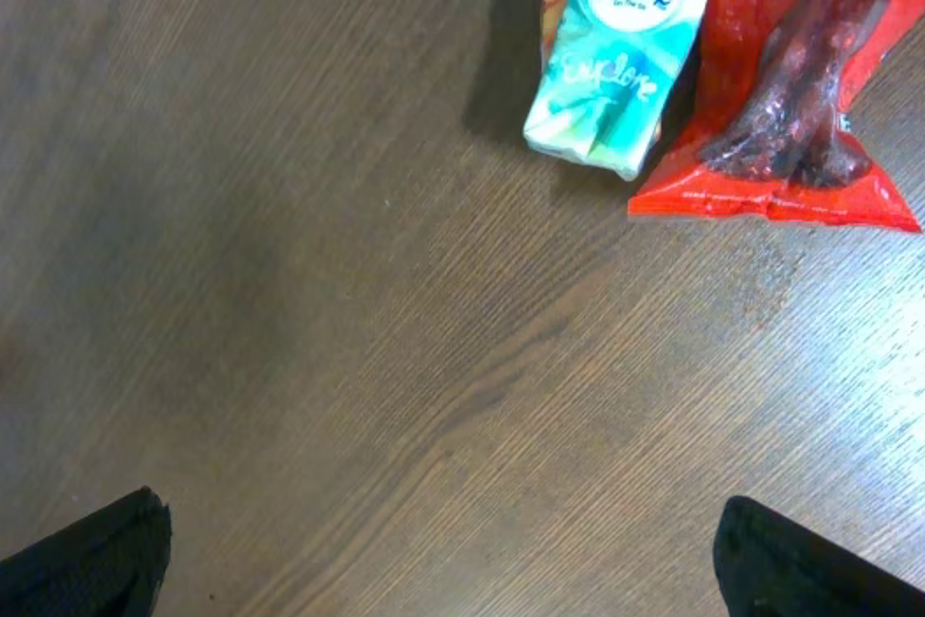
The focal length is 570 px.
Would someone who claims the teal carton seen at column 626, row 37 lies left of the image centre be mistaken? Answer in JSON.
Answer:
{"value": "yes"}
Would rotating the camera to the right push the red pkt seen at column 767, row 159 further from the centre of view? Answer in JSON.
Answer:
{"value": "no"}
